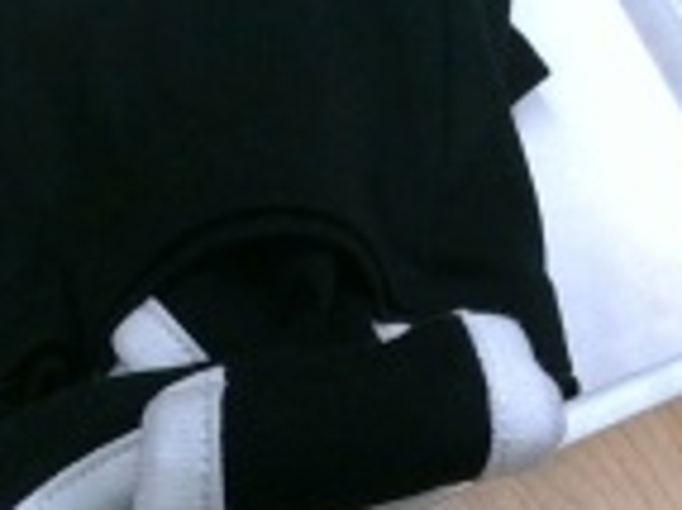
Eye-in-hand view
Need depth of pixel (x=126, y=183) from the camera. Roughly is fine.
Around 0.19 metres
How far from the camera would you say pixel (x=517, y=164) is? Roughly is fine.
Around 0.23 metres
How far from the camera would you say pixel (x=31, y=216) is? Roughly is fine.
Around 0.19 metres
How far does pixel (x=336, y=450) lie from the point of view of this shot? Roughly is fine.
Around 0.12 metres
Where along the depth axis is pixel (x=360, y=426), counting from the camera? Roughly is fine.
Around 0.12 metres
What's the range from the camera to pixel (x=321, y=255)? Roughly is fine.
Around 0.17 metres
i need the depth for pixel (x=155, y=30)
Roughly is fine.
Around 0.20 metres
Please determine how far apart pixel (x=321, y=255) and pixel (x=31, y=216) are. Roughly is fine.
Around 0.06 metres
